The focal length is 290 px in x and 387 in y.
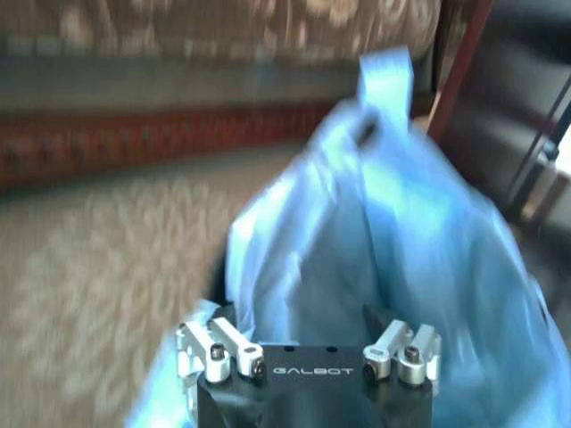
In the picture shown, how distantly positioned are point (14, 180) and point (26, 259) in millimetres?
101

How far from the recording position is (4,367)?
0.379 m

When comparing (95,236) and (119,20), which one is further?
(95,236)

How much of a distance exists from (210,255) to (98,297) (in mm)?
196

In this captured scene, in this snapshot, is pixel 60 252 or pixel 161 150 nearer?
pixel 60 252

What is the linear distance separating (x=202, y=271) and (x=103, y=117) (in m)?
0.276

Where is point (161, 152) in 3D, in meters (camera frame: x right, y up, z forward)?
(-0.271, 0.101, 0.613)

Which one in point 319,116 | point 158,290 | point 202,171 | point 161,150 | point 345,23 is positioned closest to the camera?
point 158,290

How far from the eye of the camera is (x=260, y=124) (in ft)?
2.427

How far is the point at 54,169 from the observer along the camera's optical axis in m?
0.506

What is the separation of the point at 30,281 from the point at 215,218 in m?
0.329

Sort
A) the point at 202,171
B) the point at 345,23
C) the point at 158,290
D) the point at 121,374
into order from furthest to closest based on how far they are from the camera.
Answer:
the point at 202,171
the point at 345,23
the point at 158,290
the point at 121,374

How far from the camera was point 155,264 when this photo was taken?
0.545 meters

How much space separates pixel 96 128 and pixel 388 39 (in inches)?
28.57

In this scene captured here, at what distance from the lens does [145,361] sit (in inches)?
16.72

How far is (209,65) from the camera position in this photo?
0.607 m

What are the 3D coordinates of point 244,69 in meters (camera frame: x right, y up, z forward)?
(-0.105, 0.253, 0.661)

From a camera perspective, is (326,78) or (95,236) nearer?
(95,236)

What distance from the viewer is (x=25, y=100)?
0.453 meters

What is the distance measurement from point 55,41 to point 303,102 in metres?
0.568

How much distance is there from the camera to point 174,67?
564mm

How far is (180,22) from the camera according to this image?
461 millimetres

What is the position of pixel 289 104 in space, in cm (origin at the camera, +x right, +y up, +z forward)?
(-0.1, 22.9, 79.2)
